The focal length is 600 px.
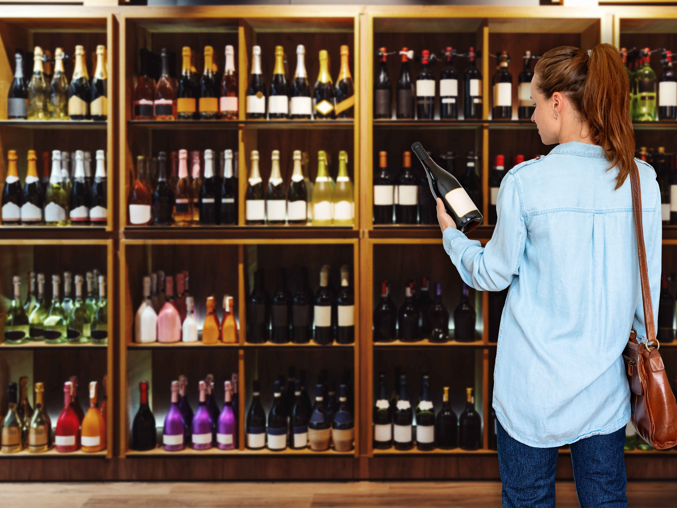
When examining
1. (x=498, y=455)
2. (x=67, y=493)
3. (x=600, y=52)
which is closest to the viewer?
(x=600, y=52)

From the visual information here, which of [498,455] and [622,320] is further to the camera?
[498,455]

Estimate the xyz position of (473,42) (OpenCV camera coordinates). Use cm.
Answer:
(63, -99, 279)

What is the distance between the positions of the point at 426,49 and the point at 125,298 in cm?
170

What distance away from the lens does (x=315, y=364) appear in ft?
9.44

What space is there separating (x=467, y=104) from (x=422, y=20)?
403 mm

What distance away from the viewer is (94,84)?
267 cm

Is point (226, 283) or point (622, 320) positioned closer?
point (622, 320)

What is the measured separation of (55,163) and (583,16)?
2.31 meters

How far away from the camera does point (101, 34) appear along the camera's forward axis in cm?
286

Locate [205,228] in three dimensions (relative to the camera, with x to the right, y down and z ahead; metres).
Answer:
(-0.56, -0.11, 2.53)

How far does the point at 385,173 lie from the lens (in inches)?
101

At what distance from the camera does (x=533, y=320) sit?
117 centimetres

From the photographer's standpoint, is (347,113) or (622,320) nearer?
(622,320)

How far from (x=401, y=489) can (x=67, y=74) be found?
7.68ft

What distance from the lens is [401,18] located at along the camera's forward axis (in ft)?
8.21

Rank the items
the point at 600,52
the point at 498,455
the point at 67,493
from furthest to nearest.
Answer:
the point at 67,493, the point at 498,455, the point at 600,52

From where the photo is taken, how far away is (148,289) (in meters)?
2.66

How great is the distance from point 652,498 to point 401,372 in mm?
1118

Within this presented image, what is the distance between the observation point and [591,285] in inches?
44.5

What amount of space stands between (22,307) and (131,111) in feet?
3.30

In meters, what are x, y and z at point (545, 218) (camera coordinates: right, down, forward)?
(0.40, -0.07, 1.14)

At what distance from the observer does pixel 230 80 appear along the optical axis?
103 inches
